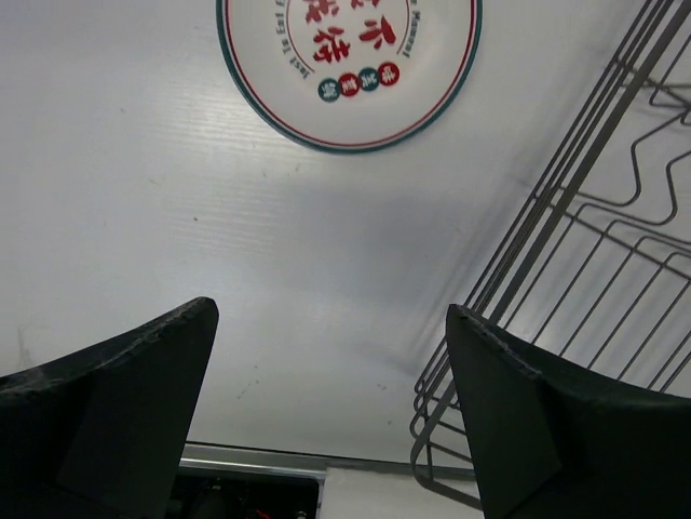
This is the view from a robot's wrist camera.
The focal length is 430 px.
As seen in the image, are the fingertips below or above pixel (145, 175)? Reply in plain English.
The fingertips appear below pixel (145, 175) in the image.
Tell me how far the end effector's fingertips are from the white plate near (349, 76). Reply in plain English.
Around 22.1 centimeters, I'd say.
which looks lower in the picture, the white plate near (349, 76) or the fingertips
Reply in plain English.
In the picture, the fingertips appear lower than the white plate near (349, 76).
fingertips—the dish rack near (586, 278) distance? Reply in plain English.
Looks like 30.8 centimeters.
